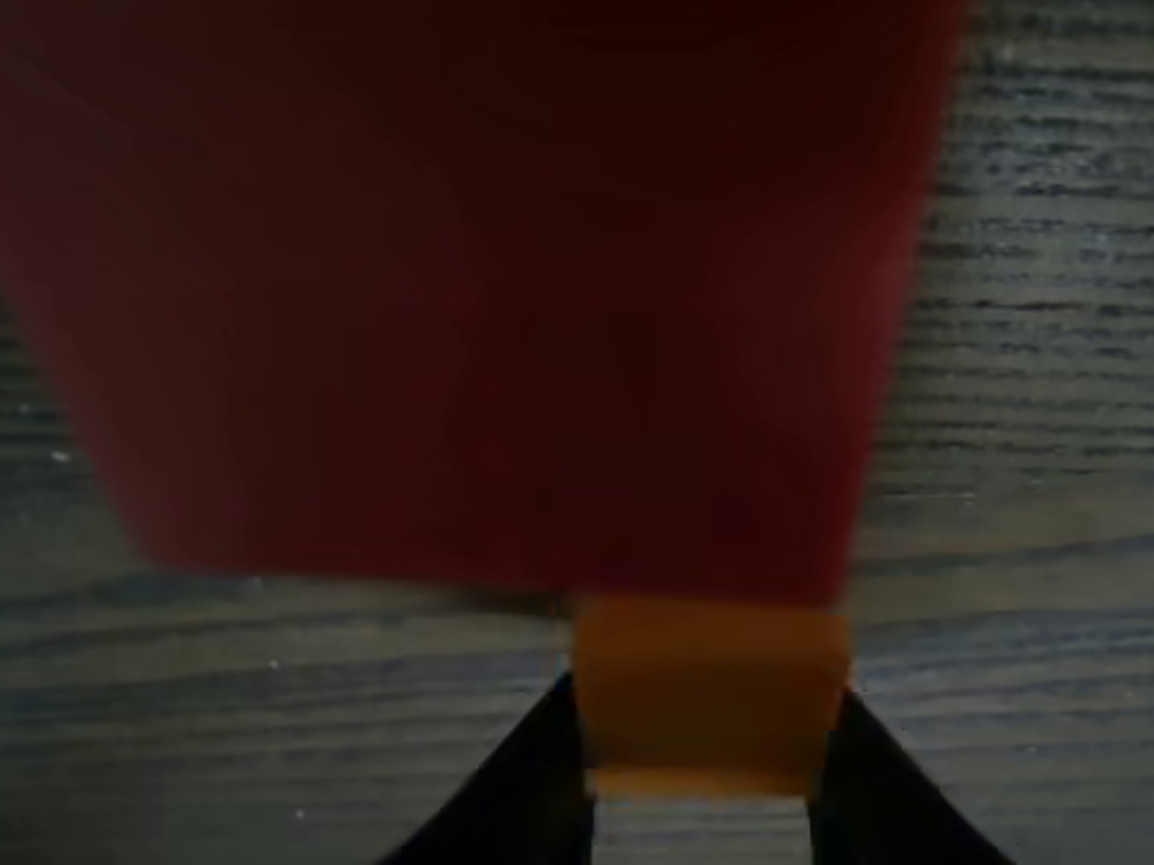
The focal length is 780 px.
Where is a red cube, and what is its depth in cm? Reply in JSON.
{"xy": [470, 289], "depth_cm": 7.2}
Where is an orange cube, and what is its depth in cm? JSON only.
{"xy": [710, 685], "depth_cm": 8.0}
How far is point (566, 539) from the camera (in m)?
0.089
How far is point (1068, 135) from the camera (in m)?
0.068
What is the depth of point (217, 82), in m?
0.064
